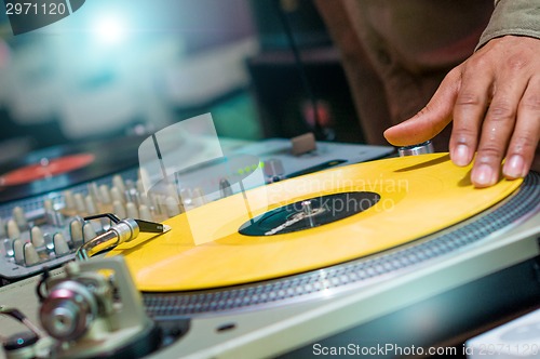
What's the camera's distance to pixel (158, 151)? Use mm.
About 1094mm from the camera.
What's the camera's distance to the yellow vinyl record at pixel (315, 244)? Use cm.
The depth is 85.3cm.
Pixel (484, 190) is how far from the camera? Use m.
Somewhere near 0.897m.
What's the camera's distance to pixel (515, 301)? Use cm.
83.5cm or so.
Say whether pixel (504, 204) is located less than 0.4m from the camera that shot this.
No
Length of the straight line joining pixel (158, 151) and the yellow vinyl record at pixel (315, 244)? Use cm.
Estimated: 27.9cm.
